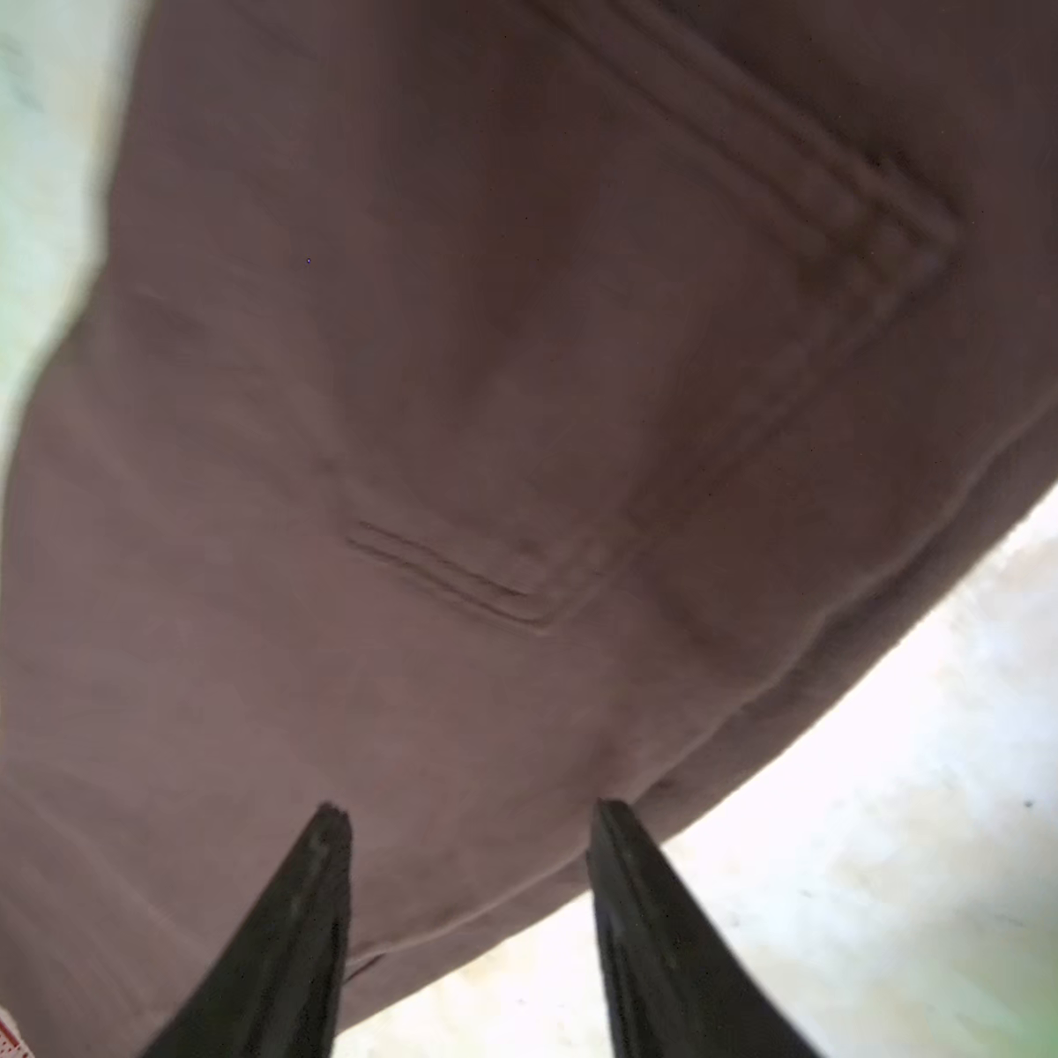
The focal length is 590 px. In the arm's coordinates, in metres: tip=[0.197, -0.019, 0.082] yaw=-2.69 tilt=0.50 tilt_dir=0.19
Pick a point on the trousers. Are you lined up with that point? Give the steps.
Trousers: at (481, 366)
Going straight down, the gripper lands at: (587, 650)
Error right in the image ≈ -0.027 m
Error up in the image ≈ 0.065 m
Image right, in the arm's axes = (cos(yaw), sin(yaw)) = (cos(-2.69), sin(-2.69)) = (-0.900, -0.436)
Image up, in the arm's axes = (-sin(yaw), cos(yaw)) = (0.436, -0.900)
Move = error right × image right + error up × image up = -0.027 × (-0.900, -0.436) + 0.065 × (0.436, -0.900) = (0.053, -0.047) m
Target = tip + move = (0.197, -0.019) + (0.053, -0.047) = (0.250, -0.066) m
Distance to move = √(0.053² + (-0.047)²) = 0.071 m
Lined up (within 0.02 m)? 0.071 ≥ 0.02, so no
